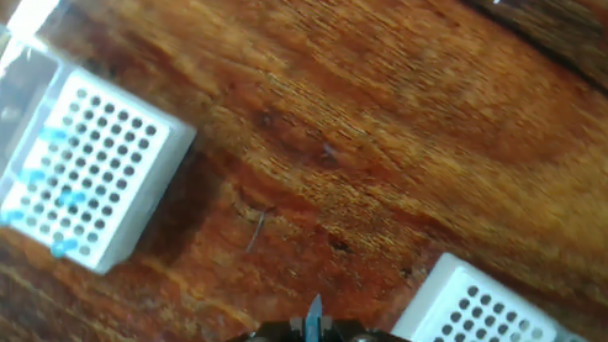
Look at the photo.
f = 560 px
The surface at [106, 246] is how far from the camera, in millimeters? 389 millimeters
Check whether the distance from the camera to the surface at [101, 232] is below 160 millimeters. No
Camera distance of the surface at [391, 174], in millimeters? 435 millimeters
Distance of the surface at [345, 251] relative to the surface at [106, 246], in millimeters? 177 millimeters
What distance separates the surface at [345, 251] from the camera, in millimeters? 440 millimeters
